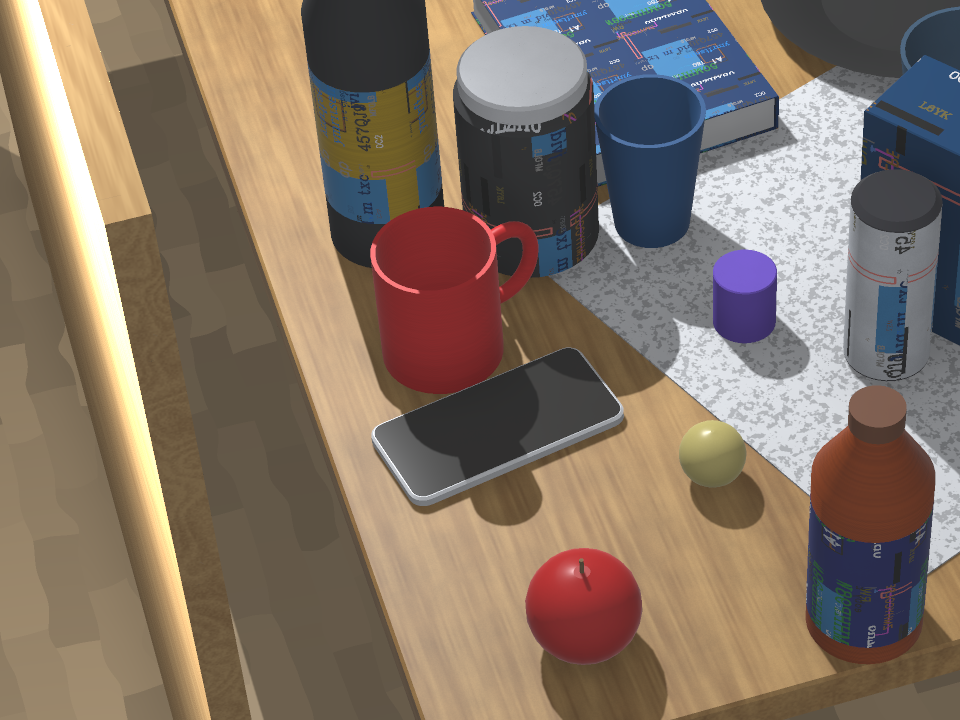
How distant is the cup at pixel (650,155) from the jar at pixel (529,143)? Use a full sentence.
The distance from the jar at pixel (529,143) to the cup at pixel (650,155) is 8 cm.
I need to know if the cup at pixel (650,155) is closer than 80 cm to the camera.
Nope.
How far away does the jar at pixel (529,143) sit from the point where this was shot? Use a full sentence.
Measured from the camera, the jar at pixel (529,143) is 169 cm away.
